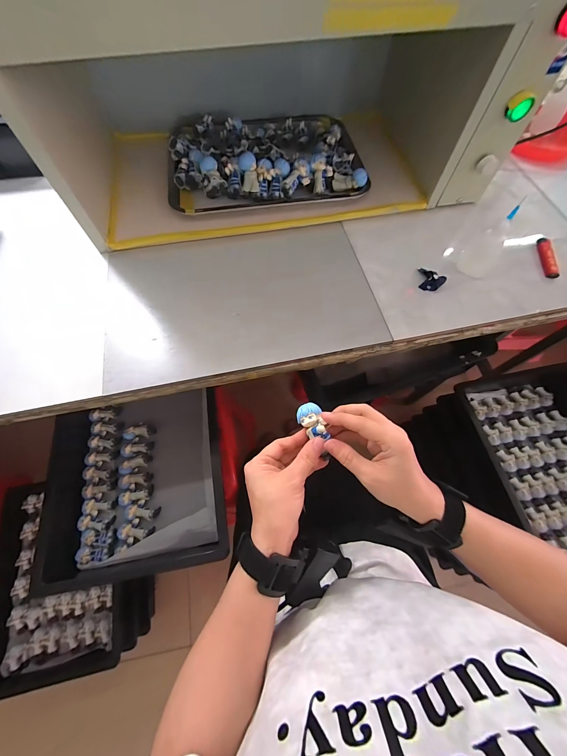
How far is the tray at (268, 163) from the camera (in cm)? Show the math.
Edges: (168, 167), (356, 148)
Physical span parallel to the image plane ≈ 34.5 cm
Span in pixels = √((356 − 168)² + (167 − 148)²) = 189 px
Focal length ≈ 280 px
Depth = focal length × physical span ÷ span in pixels = 280 × 34.5 ÷ 189 = 51.1 cm
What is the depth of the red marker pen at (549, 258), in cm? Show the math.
Edges: (541, 238), (553, 279)
Physical span parallel to the image plane ≈ 7.0 cm
Span in pixels = √((553 − 541)² + (279 − 238)²) = 43 px
Depth = focal length × physical span ÷ span in pixels = 280 × 7.0 ÷ 43 = 45.6 cm
